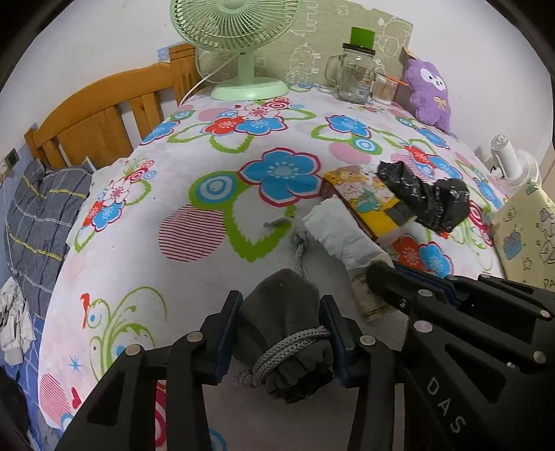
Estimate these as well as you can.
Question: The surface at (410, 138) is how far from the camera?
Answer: I'd say 29.2 cm.

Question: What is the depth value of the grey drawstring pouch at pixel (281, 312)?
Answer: I'd estimate 8.9 cm.

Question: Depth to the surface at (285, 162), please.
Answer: 21.3 cm, roughly.

